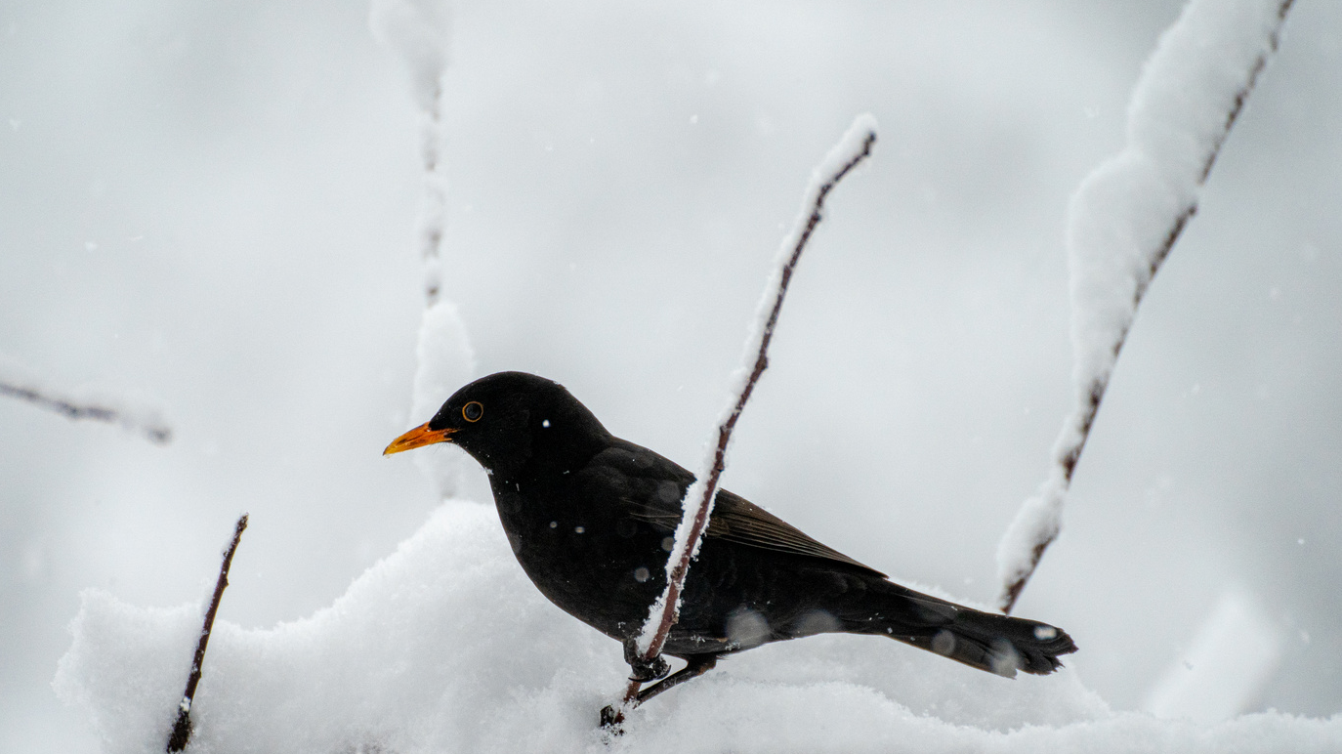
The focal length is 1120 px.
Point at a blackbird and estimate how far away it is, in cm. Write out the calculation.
Pixel: (737, 566)
Edge pixels: (405, 434), (1051, 670)
Size in the image = sqrt((1051 - 405)^2 + (670 - 434)^2) = 688 px
Physical size: about 25.4 cm
Depth = focal length * physical size / size in the image = 1120 * 25.4 / 688 = 41.3 cm
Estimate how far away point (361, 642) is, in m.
0.335
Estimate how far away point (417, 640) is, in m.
0.332
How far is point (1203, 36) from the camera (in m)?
0.328
